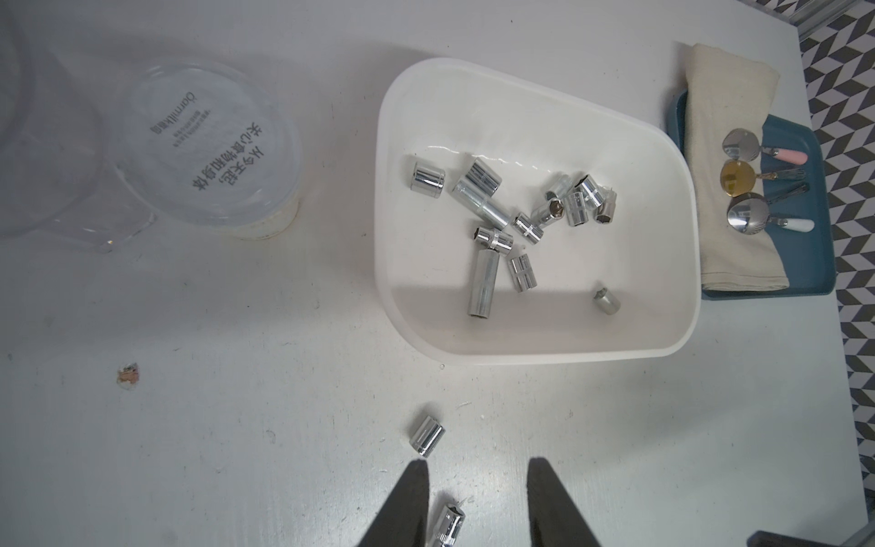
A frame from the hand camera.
1. Follow the gripper's pointing line: does it get within 1.8 centimetres of the short socket at <490, 238>?
No.
2. Give the along-axis distance from the fingertip plane to the short socket at <490, 238>.
Approx. 17.8 centimetres.
